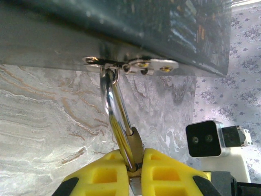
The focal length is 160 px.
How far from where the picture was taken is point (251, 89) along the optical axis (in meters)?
0.54

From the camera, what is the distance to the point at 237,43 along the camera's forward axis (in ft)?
1.93

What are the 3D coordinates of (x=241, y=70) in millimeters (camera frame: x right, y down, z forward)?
(391, -100, 568)

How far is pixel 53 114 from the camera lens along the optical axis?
0.12 meters

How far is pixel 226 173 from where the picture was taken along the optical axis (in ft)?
0.44

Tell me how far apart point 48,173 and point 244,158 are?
195mm

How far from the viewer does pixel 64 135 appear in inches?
4.90

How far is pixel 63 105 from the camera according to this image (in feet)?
0.40

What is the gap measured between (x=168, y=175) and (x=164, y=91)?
239 millimetres

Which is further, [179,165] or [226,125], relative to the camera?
[226,125]

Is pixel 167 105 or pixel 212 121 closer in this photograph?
pixel 212 121

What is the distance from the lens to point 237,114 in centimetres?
55.2

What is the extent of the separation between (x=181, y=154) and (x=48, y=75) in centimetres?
41.9

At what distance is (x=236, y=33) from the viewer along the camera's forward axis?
596 mm

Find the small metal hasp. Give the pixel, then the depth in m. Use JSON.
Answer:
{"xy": [131, 64], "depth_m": 0.064}

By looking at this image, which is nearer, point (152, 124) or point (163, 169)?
point (163, 169)

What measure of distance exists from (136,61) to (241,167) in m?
0.18

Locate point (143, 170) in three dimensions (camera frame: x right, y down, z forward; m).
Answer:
(0.005, 0.030, 0.067)
